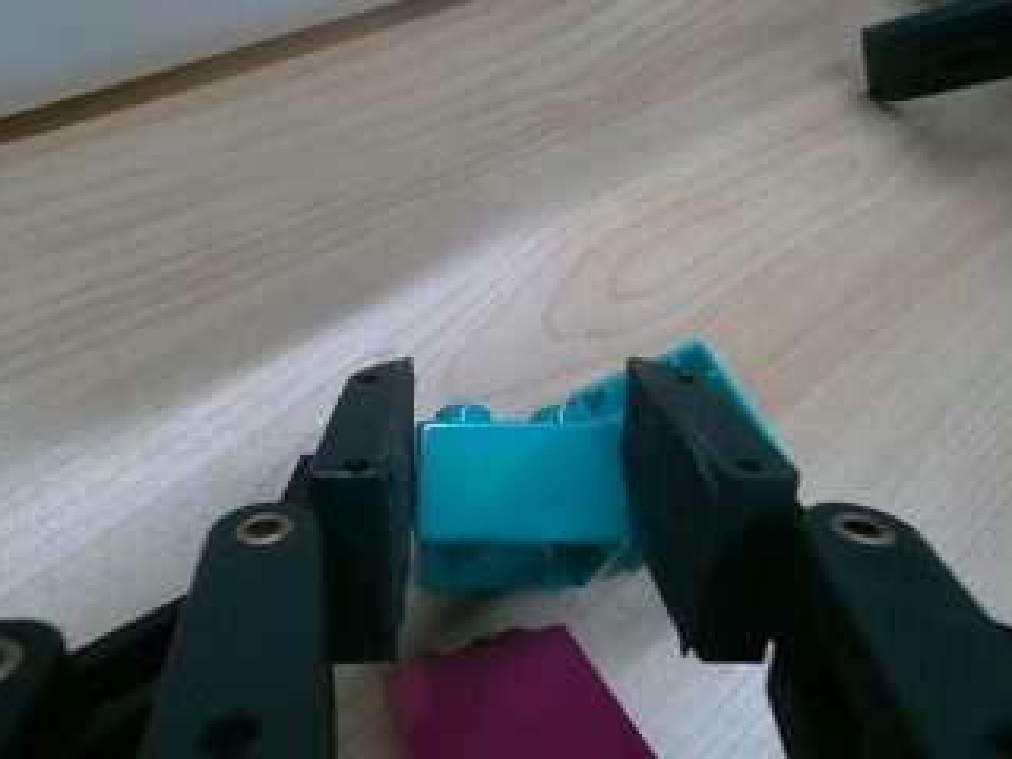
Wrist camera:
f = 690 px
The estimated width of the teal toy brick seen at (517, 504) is 0.028 m.
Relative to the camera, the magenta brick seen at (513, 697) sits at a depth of 0.100 m.
